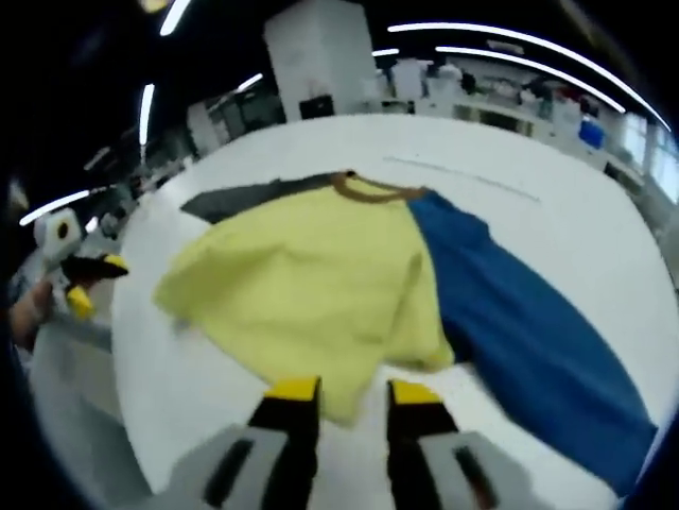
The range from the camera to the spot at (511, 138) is 48.5 centimetres.
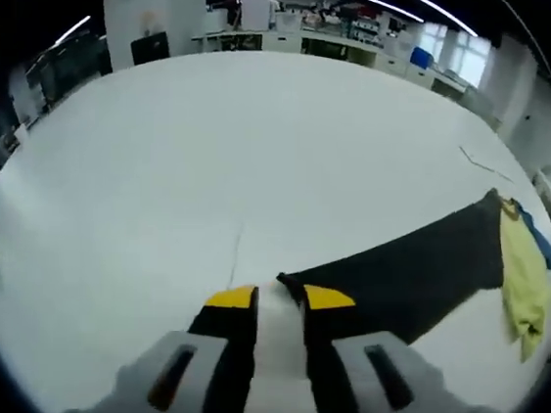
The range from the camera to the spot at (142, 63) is 138.2 centimetres.
